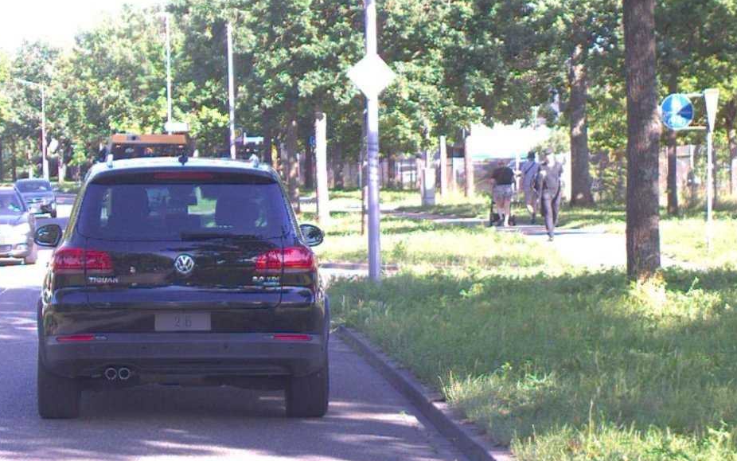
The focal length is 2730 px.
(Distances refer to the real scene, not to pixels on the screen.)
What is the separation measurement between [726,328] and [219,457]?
7.20 m

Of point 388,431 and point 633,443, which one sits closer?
point 633,443

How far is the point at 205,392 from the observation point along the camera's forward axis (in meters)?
16.7

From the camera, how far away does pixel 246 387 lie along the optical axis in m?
16.7

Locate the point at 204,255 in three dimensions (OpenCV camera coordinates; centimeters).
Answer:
(-97, 15, 1611)

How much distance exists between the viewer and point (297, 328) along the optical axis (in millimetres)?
16209

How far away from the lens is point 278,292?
53.1 ft

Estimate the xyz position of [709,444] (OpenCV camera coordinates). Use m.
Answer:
(1.62, 1.01, 13.01)

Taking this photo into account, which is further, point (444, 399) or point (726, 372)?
point (444, 399)

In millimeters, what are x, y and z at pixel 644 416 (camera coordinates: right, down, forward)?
(1494, 1005, 14869)

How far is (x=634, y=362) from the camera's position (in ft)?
60.2

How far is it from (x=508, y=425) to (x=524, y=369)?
2.85 metres

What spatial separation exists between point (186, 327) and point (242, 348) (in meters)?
0.37

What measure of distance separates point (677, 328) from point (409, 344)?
91.8 inches

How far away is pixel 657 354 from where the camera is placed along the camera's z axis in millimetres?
18966

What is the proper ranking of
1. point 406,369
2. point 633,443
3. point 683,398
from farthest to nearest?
point 406,369
point 683,398
point 633,443

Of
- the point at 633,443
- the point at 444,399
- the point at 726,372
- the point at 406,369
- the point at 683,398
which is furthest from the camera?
the point at 406,369

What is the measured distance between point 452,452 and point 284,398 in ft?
5.70

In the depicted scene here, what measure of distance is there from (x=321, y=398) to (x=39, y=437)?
174cm

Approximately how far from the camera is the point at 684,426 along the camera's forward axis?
13694 millimetres

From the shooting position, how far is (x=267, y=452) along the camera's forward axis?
15.4 metres

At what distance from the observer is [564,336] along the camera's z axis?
20780 millimetres

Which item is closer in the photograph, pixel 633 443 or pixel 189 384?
pixel 633 443
